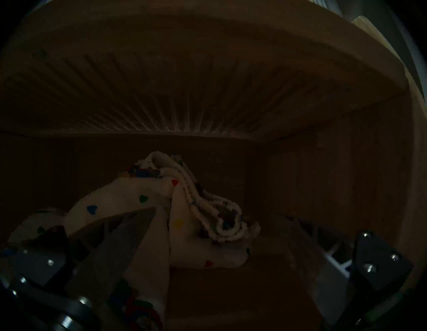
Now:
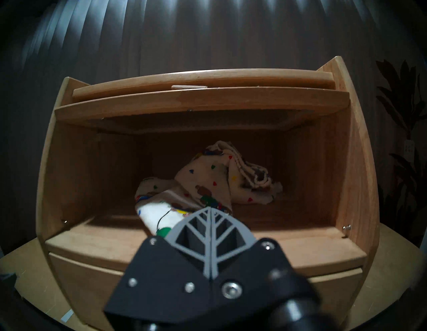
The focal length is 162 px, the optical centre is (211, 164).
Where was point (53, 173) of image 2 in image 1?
out of view
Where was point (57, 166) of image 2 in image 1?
out of view
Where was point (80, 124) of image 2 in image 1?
out of view
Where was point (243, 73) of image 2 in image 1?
out of view
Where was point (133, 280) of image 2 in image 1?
on the gripper
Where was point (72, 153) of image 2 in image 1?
out of view
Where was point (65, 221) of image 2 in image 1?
out of view
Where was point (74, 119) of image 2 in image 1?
out of view
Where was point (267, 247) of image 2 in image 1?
on the gripper
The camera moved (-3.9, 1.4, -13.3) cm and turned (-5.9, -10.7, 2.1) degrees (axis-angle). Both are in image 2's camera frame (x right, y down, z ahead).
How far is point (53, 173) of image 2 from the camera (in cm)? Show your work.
Match in image 1: out of view, so can't triangulate
Depth by eye ~ 18.3 cm
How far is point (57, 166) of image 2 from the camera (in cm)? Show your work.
Match in image 1: out of view, so can't triangulate
Depth by eye ~ 19.1 cm
